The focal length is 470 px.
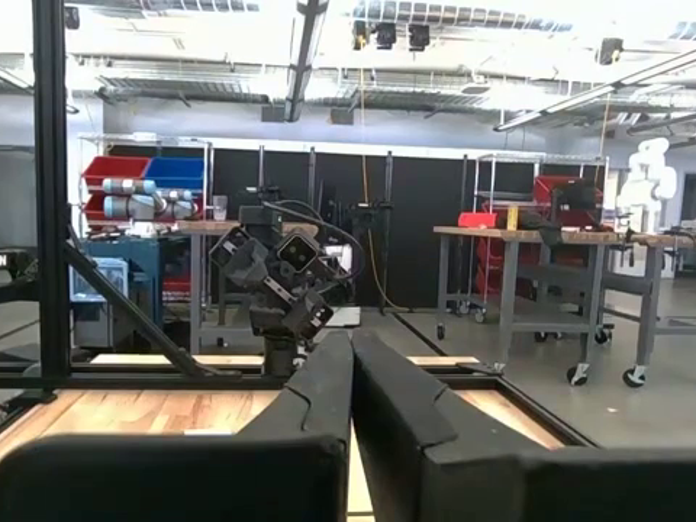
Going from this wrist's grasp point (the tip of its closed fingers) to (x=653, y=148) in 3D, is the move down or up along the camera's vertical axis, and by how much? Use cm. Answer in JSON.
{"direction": "up", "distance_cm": 68.9}

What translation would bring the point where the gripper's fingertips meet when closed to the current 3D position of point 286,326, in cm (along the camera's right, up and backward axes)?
(-9.1, -7.6, -56.7)

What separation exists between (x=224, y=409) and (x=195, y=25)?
4109 mm

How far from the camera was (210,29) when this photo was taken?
13.018 feet

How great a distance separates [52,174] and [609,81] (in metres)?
5.359

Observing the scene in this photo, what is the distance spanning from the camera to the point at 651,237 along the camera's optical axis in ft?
9.476

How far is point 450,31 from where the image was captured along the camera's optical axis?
4.105 m

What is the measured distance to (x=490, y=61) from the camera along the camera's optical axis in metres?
4.645

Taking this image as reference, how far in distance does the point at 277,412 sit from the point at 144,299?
268.6 centimetres

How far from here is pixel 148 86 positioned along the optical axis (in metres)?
4.734

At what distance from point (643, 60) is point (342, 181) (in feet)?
9.887

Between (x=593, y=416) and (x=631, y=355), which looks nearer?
(x=593, y=416)

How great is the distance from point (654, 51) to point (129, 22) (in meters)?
4.637

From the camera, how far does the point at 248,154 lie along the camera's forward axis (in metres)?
4.379

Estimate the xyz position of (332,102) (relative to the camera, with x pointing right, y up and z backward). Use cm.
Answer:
(-17.8, 169.9, -505.3)

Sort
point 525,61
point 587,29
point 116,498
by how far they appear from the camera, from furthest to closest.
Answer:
point 525,61 → point 587,29 → point 116,498

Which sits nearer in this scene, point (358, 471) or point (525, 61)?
point (358, 471)

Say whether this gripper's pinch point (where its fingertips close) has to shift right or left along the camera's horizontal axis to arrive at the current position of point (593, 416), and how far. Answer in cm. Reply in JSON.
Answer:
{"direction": "right", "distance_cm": 125.1}

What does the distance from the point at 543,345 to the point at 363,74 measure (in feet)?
10.098

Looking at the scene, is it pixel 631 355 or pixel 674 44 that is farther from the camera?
pixel 674 44

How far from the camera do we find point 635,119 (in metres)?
5.275

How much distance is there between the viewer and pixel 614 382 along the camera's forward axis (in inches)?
120.23

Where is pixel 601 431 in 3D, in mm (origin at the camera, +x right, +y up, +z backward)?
(1205, -819, -2367)

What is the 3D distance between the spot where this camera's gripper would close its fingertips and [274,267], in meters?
0.563

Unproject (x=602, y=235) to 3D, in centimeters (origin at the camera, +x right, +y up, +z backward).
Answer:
(147.2, 14.7, -289.0)

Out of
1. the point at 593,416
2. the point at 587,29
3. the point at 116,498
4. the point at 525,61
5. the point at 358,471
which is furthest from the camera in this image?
the point at 525,61

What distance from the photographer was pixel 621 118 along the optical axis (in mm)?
5262
